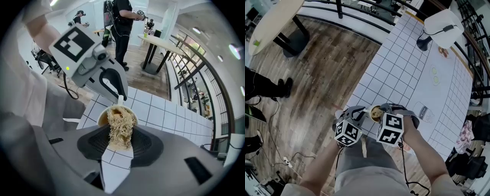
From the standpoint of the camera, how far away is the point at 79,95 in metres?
1.03

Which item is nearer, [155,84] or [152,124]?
[152,124]

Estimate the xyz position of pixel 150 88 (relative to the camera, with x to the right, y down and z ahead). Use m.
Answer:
(0.570, -0.148, 1.070)

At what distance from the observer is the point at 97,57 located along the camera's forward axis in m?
0.09

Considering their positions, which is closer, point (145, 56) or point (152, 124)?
point (152, 124)

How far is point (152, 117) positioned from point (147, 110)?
0.03 m

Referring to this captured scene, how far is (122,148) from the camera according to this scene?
0.264 ft

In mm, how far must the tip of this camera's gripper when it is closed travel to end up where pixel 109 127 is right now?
18

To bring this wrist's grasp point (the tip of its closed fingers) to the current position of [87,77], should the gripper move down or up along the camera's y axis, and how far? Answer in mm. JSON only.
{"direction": "up", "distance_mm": 92}

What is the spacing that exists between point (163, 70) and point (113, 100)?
1.84 m

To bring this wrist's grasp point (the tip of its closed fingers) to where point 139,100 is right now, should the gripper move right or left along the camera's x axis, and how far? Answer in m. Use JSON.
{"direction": "right", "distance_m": 0.081}

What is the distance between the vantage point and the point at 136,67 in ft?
4.29

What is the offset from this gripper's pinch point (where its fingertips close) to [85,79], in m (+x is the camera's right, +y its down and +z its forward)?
(-0.067, -0.087, 0.001)

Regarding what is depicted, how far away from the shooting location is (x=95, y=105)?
213mm

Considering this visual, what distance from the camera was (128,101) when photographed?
0.22 metres

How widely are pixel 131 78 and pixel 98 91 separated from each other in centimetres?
112.3

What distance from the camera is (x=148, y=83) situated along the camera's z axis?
3.685 ft

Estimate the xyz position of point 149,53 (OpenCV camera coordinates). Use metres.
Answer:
(0.555, -0.849, 0.942)

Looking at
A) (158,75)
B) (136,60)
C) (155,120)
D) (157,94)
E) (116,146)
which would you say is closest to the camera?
(116,146)

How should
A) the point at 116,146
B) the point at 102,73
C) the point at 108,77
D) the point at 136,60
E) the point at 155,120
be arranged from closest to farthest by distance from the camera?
the point at 116,146 < the point at 102,73 < the point at 108,77 < the point at 155,120 < the point at 136,60

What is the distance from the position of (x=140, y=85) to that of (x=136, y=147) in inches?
44.31

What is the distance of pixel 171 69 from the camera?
126.2 centimetres

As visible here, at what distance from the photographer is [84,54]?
74 mm

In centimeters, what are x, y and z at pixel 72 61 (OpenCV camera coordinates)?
(-7.8, -5.6, 6.6)

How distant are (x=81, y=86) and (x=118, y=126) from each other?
107 millimetres

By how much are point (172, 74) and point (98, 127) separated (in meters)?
1.85
